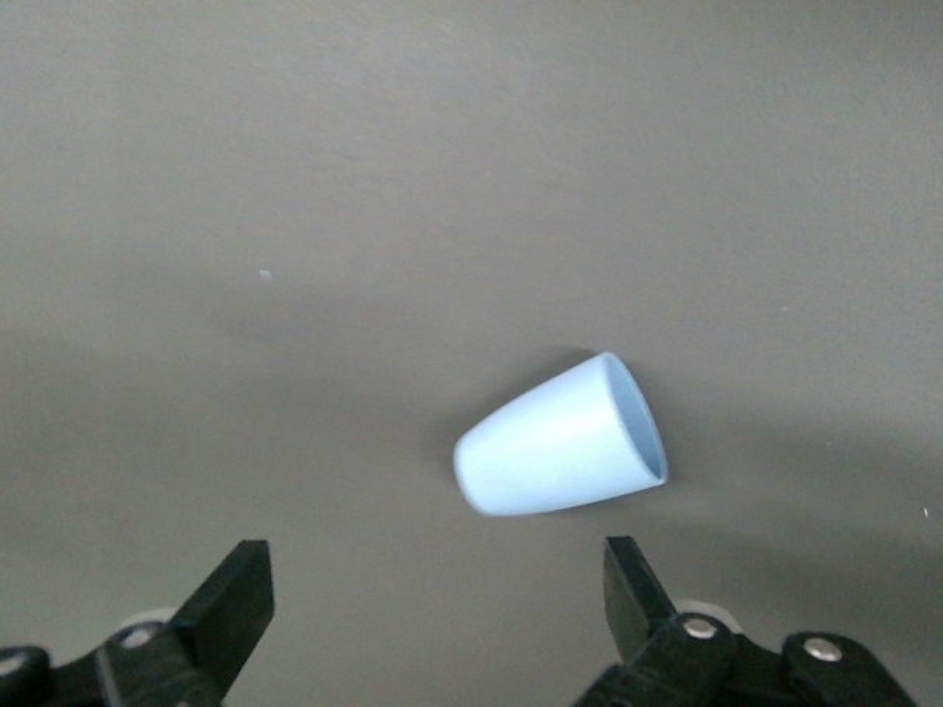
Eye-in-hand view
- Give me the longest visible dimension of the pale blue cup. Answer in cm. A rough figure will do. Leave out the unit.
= 12
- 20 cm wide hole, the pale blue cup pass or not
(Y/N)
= Y
